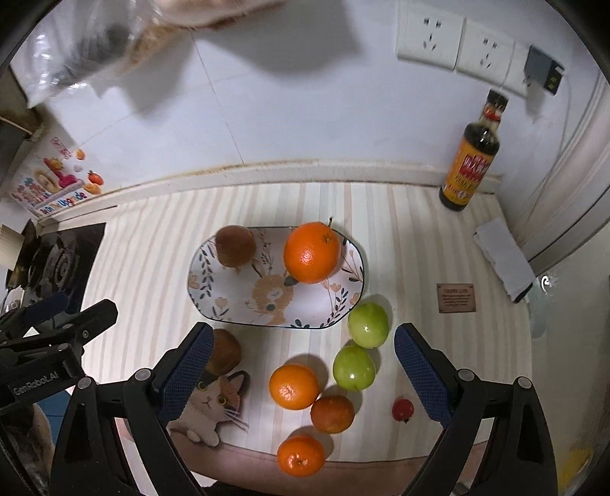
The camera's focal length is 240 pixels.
- How far into the scene is the patterned oval plate at (236, 306), counting from the camera (metres)?
- 0.346 m
- i need the depth for the large orange at (312, 253)
(Unit: metres)
- 0.301 m
- Estimate how far from the lens the dark sauce bottle at (472, 160) is. (Unit: metres)
- 0.284 m
- Who's farther from the camera here, the brown pear at (235, 246) or pixel (346, 347)?
- The brown pear at (235, 246)
- Which is further off, the small red fruit at (403, 410) or pixel (207, 385)?
- Pixel (207, 385)
- distance from camera to the white folded cloth at (504, 258) (metres)?
- 0.321 m
